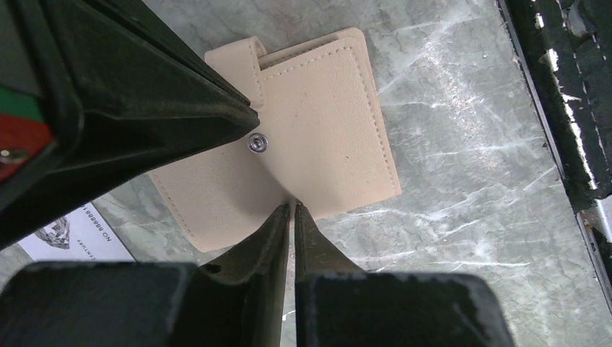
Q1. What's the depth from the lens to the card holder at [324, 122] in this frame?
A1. 13.2 cm

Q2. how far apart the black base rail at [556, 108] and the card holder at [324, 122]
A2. 11.0 cm

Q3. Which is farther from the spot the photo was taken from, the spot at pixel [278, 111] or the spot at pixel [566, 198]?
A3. the spot at pixel [566, 198]

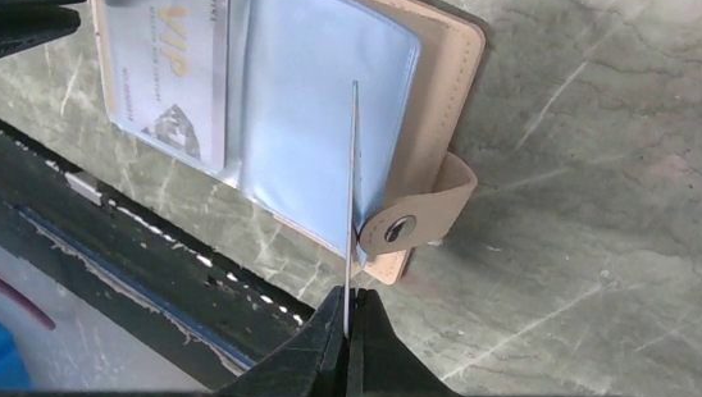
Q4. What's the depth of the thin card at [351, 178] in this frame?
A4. 17.8 cm

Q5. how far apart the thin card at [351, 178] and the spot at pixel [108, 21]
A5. 11.7 cm

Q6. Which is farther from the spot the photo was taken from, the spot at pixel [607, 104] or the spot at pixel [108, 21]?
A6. the spot at pixel [108, 21]

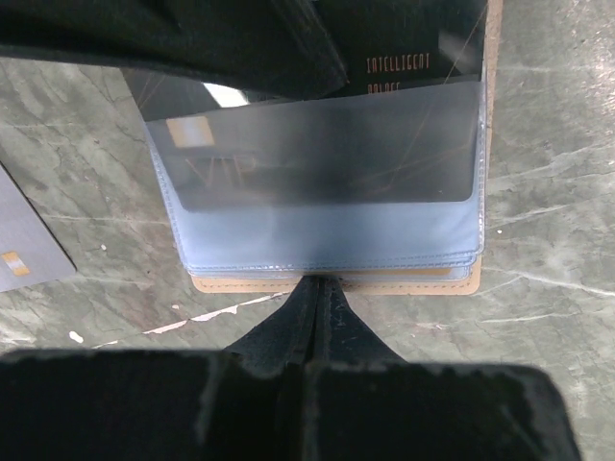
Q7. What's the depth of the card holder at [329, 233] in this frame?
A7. 12.5 cm

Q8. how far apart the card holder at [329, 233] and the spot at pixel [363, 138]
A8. 3.0 cm

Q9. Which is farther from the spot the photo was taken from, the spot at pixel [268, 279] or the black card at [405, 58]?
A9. the spot at pixel [268, 279]

